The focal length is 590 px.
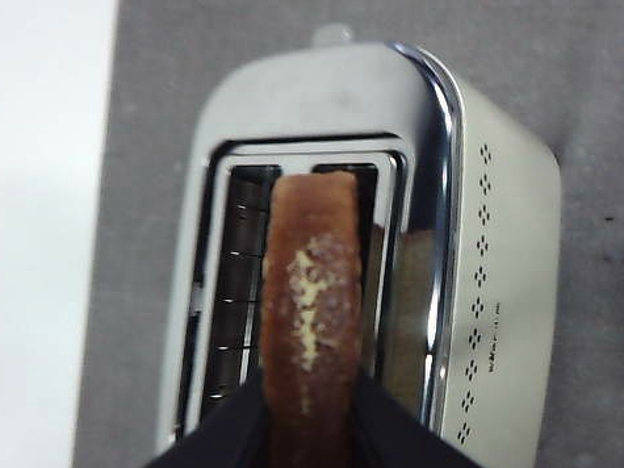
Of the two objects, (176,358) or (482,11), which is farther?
(482,11)

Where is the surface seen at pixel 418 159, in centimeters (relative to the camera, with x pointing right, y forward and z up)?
(4.3, 24.3, 3.0)

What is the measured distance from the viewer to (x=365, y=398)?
0.343 feet

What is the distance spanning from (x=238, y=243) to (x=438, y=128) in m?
0.132

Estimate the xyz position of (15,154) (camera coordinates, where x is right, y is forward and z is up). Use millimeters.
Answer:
(-296, 599, 79)

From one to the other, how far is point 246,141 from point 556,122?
0.210 meters

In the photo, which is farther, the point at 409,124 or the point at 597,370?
the point at 597,370

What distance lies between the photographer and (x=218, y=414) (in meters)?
0.099

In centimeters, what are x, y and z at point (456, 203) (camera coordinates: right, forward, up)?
(5.8, 24.1, 1.2)

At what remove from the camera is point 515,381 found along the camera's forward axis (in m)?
0.307

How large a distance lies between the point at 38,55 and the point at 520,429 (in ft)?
1.850

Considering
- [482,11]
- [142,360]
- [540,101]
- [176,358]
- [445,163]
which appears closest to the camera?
[445,163]

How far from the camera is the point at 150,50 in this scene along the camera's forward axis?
25.42 inches

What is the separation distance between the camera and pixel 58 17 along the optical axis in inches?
24.73

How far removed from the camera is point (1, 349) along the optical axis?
0.589 m

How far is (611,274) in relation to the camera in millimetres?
363

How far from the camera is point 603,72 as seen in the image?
0.376m

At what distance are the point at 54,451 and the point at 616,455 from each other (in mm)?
551

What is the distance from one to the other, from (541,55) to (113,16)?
19.27 inches

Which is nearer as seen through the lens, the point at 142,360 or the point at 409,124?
the point at 409,124

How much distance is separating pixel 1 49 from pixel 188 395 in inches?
17.28

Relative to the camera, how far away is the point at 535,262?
0.325 meters

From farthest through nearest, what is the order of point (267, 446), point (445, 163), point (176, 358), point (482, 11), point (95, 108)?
1. point (95, 108)
2. point (482, 11)
3. point (176, 358)
4. point (445, 163)
5. point (267, 446)
